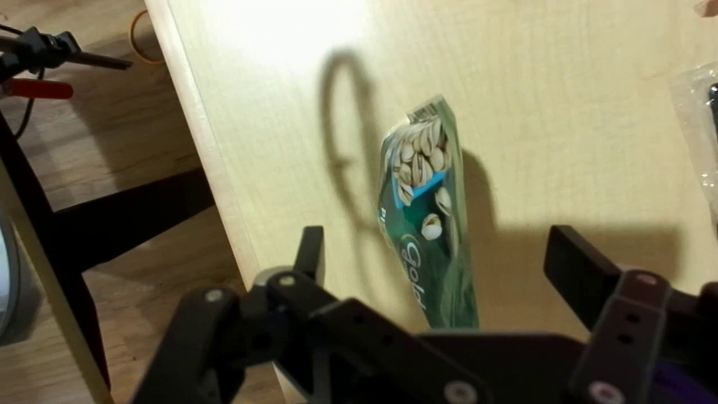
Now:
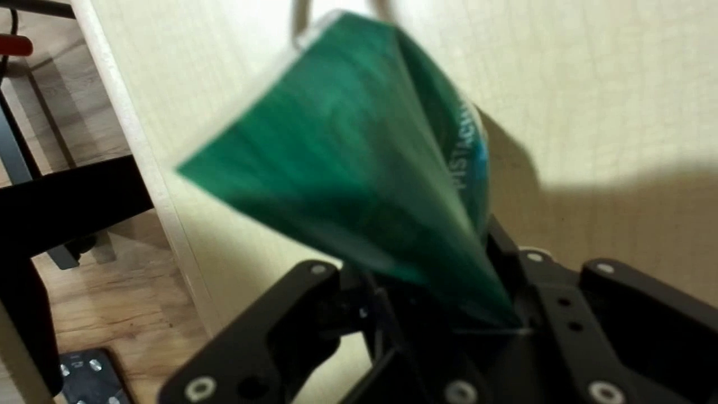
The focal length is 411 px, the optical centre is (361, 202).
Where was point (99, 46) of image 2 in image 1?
[193, 103]
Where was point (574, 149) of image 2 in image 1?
[533, 178]
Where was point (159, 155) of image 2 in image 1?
[236, 186]
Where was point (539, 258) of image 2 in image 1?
on the gripper
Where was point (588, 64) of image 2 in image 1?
[539, 125]
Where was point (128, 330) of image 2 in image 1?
hidden
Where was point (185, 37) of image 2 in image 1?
[266, 100]
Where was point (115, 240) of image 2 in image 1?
hidden
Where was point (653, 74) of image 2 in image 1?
[577, 132]
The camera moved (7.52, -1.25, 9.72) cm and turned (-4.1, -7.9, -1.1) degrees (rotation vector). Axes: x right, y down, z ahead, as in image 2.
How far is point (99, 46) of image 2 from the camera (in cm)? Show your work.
In image 1: (193, 103)
Lens distortion: small
Without the rotation = (193, 103) rotated by (4.1, 7.9, 1.1) degrees = (256, 74)
Parallax in x = 256 − 99 = 157 px
Pixels from centre = 256 − 361 = -105 px
Depth = (focal length × move right − pixels from centre × move ahead) ÷ parallax = (411 × 7.52 − (-105) × 9.72) ÷ 157 = (3090.72 − (-1020.6)) ÷ 157 = 4111.32 ÷ 157 = 26.2 cm
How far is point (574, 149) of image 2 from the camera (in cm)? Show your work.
In image 1: (533, 178)
Lens distortion: small
Without the rotation = (533, 178) rotated by (4.1, 7.9, 1.1) degrees = (606, 150)
Parallax in x = 606 − 574 = 32 px
Pixels from centre = 606 − 361 = 245 px
Depth = (focal length × move right − pixels from centre × move ahead) ÷ parallax = (411 × 7.52 − 245 × 9.72) ÷ 32 = (3090.72 − 2381.4) ÷ 32 = 709.32 ÷ 32 = 22.2 cm
